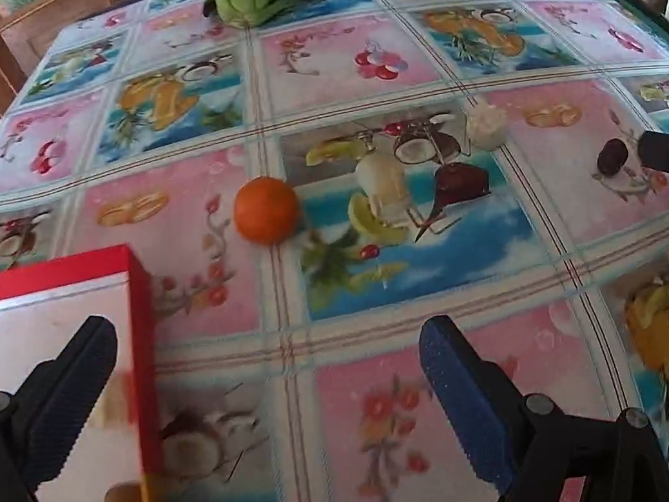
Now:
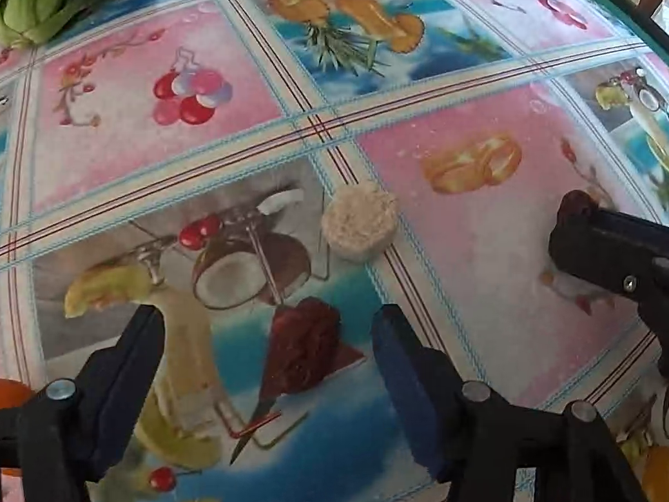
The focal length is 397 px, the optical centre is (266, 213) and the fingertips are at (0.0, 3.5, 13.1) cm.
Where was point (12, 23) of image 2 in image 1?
[238, 6]
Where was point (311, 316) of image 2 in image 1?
[461, 170]
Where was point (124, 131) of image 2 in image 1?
[338, 79]
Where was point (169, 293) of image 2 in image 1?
[379, 154]
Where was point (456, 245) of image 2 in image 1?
[541, 151]
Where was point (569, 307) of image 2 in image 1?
[612, 194]
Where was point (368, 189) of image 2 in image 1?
[492, 108]
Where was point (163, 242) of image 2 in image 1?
[373, 131]
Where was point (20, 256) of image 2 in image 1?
[269, 135]
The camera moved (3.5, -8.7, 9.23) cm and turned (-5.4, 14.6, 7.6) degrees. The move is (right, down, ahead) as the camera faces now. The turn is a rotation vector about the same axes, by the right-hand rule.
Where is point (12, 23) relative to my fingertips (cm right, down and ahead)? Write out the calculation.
Same point in image 1: (238, 6)
Lens distortion: too large to triangulate
Depth by eye ≈ 20.6 cm
Right of the camera ≈ -17.2 cm
Down from the camera ≈ -12.9 cm
Offset = (right, down, depth) - fingertips = (-17.2, -12.9, 20.6) - (0.0, 3.5, 13.1) = (-17.2, -16.4, 7.5) cm
If I closed now, would that point be between the fingertips? no
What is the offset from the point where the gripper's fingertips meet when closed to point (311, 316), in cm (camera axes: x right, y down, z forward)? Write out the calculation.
Same point in image 1: (461, 170)
Lens distortion: large, but it mostly cancels out here
Without the rotation = (461, 170) rotated by (5.4, -14.6, -7.6) degrees = (340, 119)
Shift in y = 119 - 316 = -197 px
Pixels from centre = 119 - 213 = -94 px
Depth = (focal length * move down - pixels from centre * move ahead) / shift = (397 * (-8.7) - (-94) * 9.23) / (-197) = (-3453.9 - (-867.62)) / (-197) = -2586.28 / (-197) = 13.1 cm
Right of the camera = (x - centre x) * depth / focal length = (311 - 266) * 13.1 / 397 = 1.5 cm
Down from the camera = (y - centre y) * depth / focal length = (316 - 213) * 13.1 / 397 = 3.4 cm
Offset = (right, down, depth) - fingertips = (1.5, 3.4, 13.1) - (0.0, 3.5, 13.1) = (1.5, -0.1, 0.0) cm
If I closed now, would that point be between the fingertips? yes
